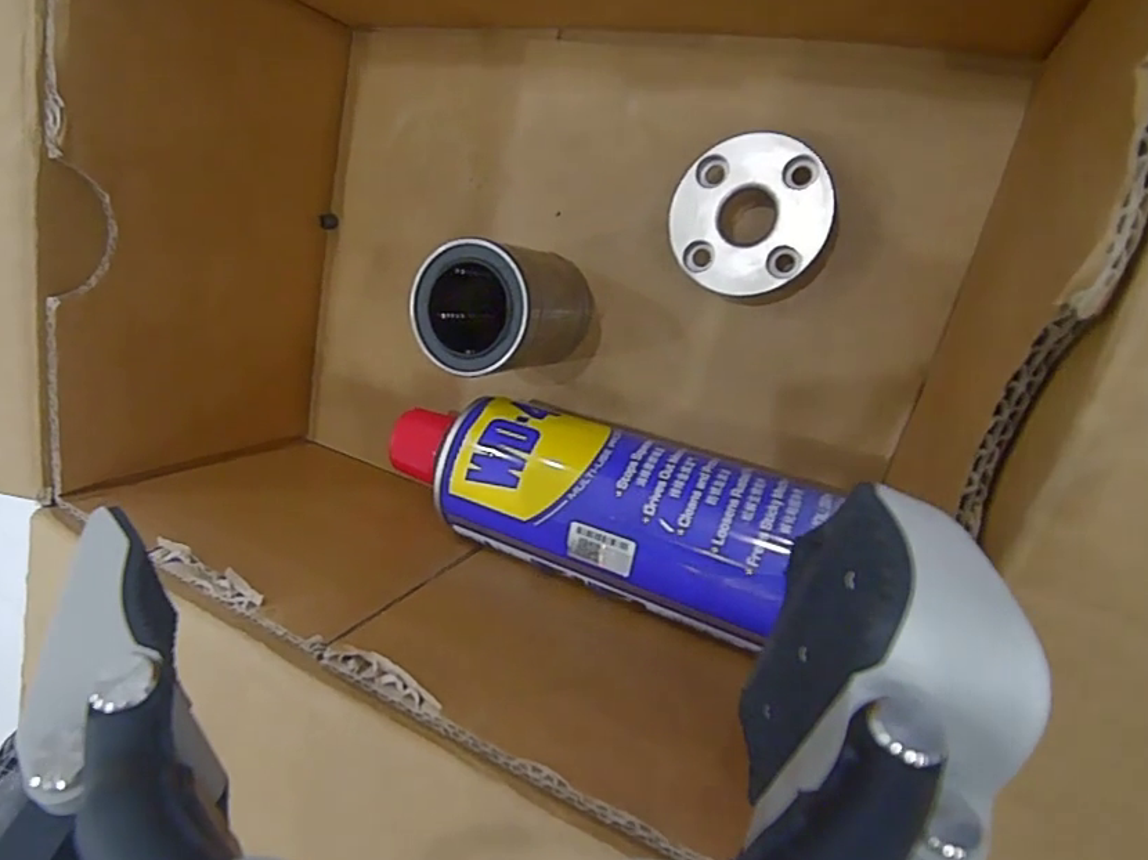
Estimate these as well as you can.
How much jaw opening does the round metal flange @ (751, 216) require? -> Approximately 5.8 centimetres
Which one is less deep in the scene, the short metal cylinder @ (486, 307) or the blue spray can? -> The blue spray can
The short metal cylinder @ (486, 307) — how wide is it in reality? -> Approximately 4.6 centimetres
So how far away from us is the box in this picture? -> Approximately 24.8 centimetres
